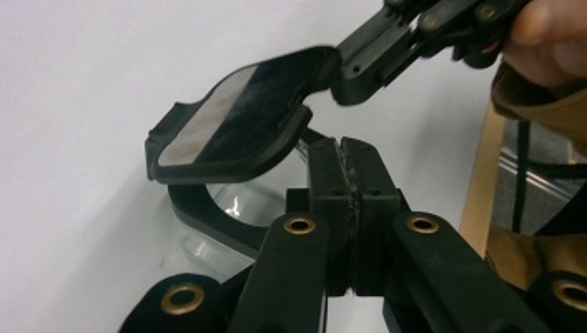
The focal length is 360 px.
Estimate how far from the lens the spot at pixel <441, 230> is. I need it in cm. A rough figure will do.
7 cm
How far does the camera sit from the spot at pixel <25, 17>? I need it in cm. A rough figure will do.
30 cm
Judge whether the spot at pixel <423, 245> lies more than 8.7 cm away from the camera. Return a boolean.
False
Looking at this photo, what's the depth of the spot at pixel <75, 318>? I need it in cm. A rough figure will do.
20 cm
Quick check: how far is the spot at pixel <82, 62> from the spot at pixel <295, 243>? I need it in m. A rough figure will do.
0.29 m
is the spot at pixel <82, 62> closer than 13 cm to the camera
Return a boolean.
False
